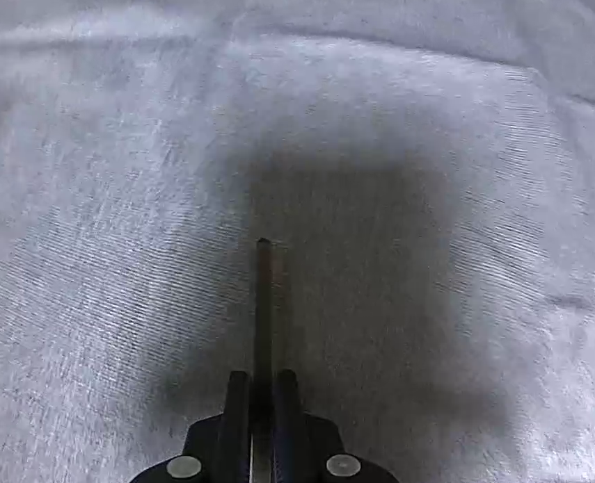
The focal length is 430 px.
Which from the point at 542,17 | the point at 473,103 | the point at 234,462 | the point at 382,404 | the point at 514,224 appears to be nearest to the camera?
the point at 234,462

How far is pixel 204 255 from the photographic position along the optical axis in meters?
0.145

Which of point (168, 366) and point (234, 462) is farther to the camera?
point (168, 366)

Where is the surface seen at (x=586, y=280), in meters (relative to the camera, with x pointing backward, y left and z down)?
(-0.139, -0.114, 0.013)

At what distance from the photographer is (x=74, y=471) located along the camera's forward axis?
11.6cm

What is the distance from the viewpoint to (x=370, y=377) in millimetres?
130

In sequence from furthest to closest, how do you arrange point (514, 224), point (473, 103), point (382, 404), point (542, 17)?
point (542, 17)
point (473, 103)
point (514, 224)
point (382, 404)

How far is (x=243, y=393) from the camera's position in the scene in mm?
106

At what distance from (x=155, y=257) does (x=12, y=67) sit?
159mm

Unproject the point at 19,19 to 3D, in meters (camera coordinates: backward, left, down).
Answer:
(-0.208, 0.175, -0.151)

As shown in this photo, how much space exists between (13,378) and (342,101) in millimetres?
169

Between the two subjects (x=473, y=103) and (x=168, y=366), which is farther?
(x=473, y=103)

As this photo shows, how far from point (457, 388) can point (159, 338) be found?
0.100m

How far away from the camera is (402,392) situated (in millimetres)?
128

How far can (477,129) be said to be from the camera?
0.537ft

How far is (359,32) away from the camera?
0.185m

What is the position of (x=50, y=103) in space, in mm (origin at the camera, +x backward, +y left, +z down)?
(-175, 118, -70)

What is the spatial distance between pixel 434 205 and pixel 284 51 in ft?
0.313

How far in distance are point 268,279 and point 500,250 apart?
8.5 centimetres

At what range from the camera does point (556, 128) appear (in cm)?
16.5

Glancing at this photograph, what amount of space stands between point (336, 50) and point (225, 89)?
0.053 metres

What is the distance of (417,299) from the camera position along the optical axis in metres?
0.138

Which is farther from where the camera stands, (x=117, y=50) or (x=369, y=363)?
(x=117, y=50)
